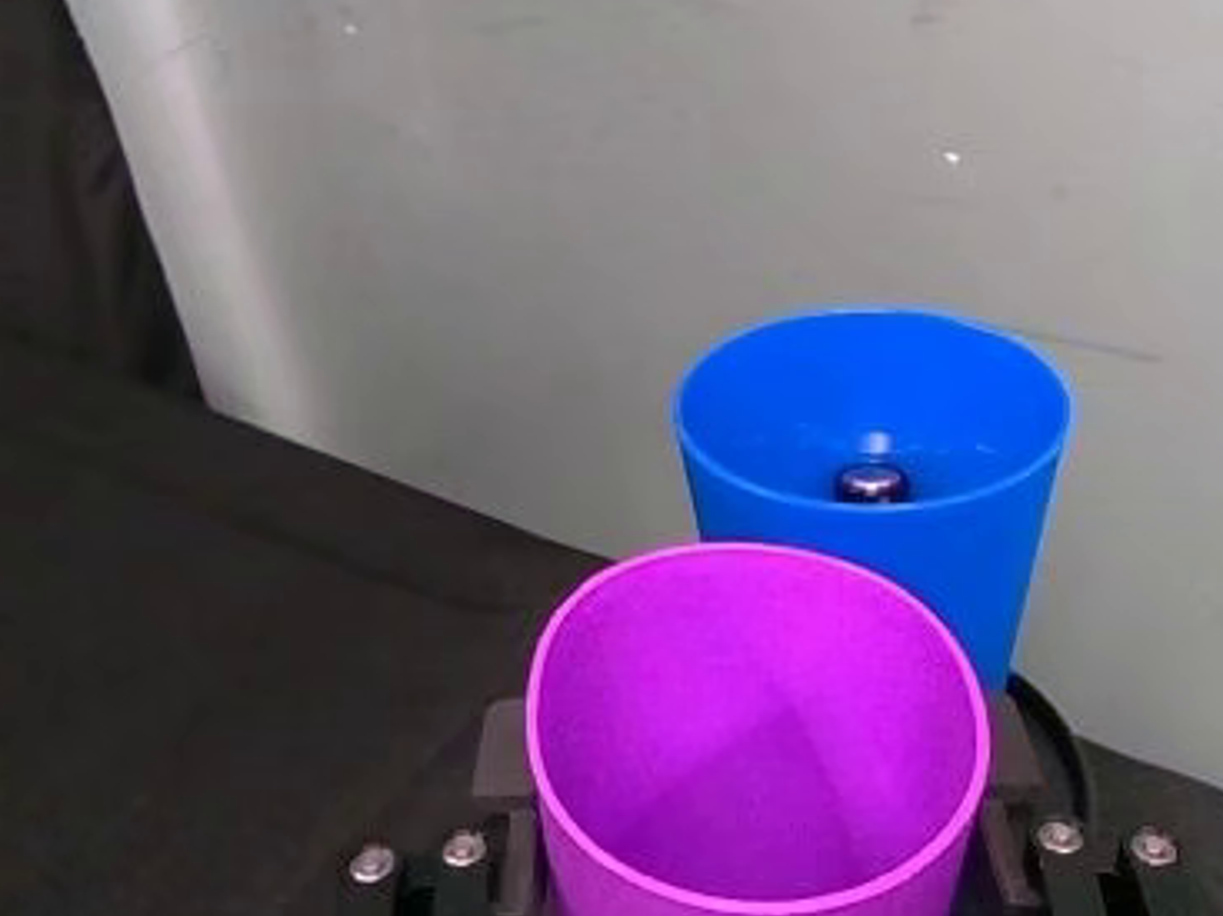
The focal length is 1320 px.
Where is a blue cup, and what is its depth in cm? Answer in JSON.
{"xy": [824, 401], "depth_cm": 24.7}
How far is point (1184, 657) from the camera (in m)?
0.72
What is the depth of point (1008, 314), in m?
0.68
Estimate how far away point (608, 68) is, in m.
0.75
